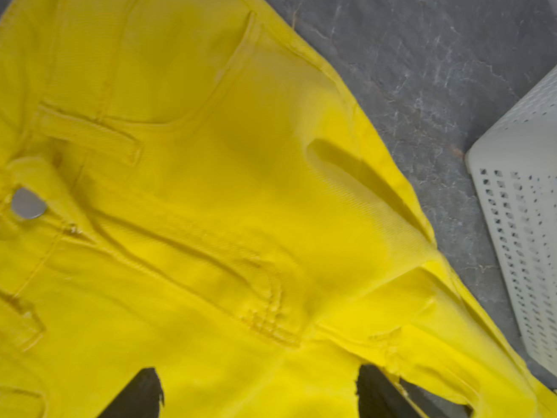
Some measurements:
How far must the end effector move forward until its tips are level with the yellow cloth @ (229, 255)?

Approx. 3.5 inches.

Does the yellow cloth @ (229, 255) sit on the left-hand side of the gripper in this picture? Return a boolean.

True

